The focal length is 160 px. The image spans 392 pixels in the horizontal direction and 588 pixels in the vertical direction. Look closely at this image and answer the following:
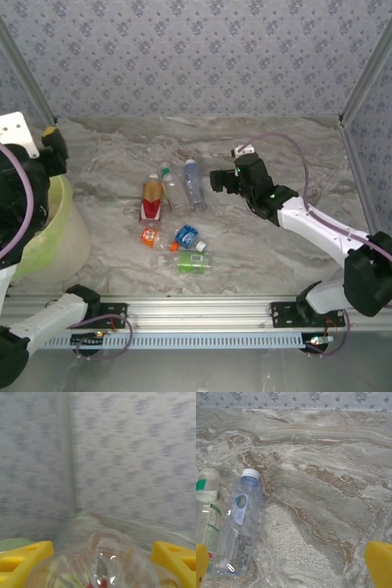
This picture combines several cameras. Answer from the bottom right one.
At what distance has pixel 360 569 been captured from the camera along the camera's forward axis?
23.7 centimetres

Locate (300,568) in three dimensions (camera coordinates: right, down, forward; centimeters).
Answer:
(1.0, 12.1, 24.3)

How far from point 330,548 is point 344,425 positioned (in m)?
0.289

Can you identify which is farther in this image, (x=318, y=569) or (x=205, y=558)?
(x=318, y=569)

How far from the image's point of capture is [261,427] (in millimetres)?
417

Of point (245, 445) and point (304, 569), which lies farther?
point (245, 445)

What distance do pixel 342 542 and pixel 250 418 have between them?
391 mm

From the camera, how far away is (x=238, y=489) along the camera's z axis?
28.7cm

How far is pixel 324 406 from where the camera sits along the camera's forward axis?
0.446m

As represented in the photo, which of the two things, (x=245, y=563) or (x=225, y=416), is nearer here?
(x=245, y=563)

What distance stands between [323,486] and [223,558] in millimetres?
211

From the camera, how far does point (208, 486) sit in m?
0.284

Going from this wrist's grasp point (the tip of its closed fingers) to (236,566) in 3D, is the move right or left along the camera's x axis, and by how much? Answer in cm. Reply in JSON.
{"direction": "left", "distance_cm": 7.8}

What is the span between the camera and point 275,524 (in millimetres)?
281

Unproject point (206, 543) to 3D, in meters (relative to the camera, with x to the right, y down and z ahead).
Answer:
(-0.127, 0.078, 0.223)

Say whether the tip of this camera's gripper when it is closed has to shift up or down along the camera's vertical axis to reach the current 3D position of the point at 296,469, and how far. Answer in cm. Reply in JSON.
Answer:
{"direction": "up", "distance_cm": 7.9}

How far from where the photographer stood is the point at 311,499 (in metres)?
0.300

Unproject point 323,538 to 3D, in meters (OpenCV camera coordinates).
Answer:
(0.049, 0.080, 0.263)

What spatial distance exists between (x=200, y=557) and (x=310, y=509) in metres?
0.222

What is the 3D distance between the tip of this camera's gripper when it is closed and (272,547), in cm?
18.2

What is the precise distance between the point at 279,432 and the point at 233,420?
5.94 inches

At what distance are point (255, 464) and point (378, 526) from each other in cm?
26.6

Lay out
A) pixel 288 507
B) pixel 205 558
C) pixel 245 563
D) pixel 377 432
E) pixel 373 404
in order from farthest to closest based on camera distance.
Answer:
pixel 373 404, pixel 377 432, pixel 288 507, pixel 245 563, pixel 205 558

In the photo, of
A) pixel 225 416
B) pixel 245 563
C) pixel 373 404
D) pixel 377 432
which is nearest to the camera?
pixel 245 563

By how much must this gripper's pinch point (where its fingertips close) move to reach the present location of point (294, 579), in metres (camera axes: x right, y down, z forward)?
(0.005, 0.098, 0.144)

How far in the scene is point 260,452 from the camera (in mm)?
372

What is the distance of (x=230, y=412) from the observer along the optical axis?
0.464 metres
